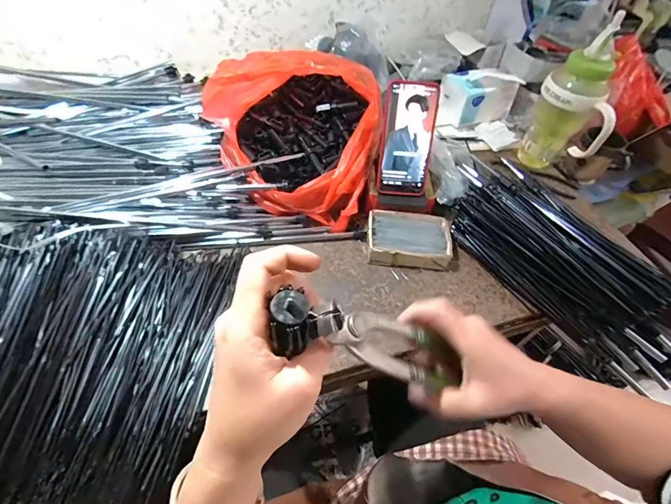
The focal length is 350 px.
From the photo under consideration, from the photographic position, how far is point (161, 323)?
0.441m

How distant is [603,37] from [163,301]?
0.778m

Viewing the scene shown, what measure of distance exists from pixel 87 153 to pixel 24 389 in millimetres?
388

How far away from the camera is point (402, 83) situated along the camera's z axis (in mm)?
514

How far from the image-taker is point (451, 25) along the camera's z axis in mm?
852

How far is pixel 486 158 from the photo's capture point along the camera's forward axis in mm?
746

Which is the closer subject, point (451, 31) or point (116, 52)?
point (116, 52)

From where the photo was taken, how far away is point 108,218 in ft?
1.627

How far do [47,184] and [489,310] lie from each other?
678 mm

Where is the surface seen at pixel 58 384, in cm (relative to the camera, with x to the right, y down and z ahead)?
(-29.2, 14.0, 37.7)

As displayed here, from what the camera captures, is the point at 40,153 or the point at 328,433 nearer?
the point at 40,153

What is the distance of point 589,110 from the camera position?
1.955 feet

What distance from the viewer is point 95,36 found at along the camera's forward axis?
66.6 cm

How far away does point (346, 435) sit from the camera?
109.3 cm

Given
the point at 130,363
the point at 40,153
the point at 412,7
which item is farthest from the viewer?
the point at 412,7

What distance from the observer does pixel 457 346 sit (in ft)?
0.893

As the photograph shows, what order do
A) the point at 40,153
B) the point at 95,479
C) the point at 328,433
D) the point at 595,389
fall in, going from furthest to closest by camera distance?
1. the point at 328,433
2. the point at 40,153
3. the point at 95,479
4. the point at 595,389

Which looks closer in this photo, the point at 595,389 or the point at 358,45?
the point at 595,389

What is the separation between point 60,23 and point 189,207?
427 mm

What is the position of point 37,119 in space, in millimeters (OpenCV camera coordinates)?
(-505, -224, 615)

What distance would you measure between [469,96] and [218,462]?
77.3 centimetres

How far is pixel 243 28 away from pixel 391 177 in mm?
456

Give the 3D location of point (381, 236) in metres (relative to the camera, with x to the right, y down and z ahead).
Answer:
(0.075, -0.025, 0.563)
